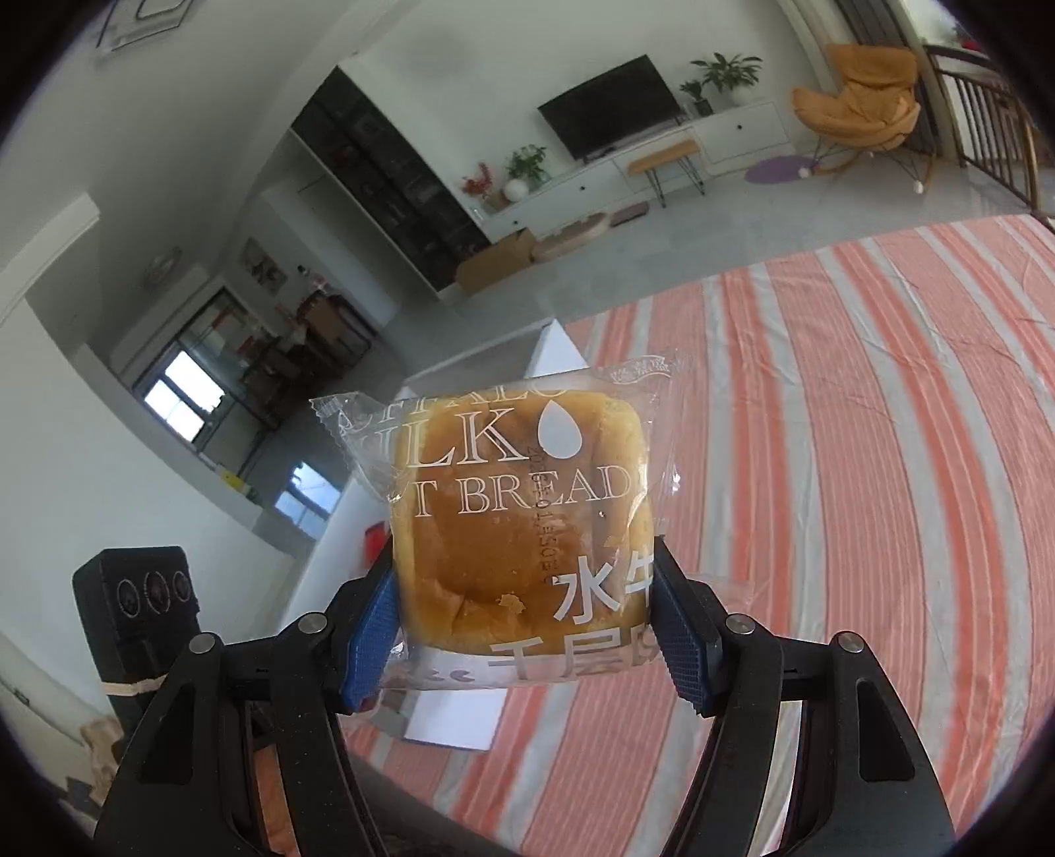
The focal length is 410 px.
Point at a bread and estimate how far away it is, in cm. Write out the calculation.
Pixel: (507, 513)
Opposite edges: (391, 522), (652, 522)
Size in the image = 652 - 391 = 261 px
Real size: about 6.3 cm
Distance = focal length * real size / size in the image = 410 * 6.3 / 261 = 9.9 cm
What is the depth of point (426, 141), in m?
2.482
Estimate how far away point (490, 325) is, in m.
2.493
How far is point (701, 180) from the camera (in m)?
2.053
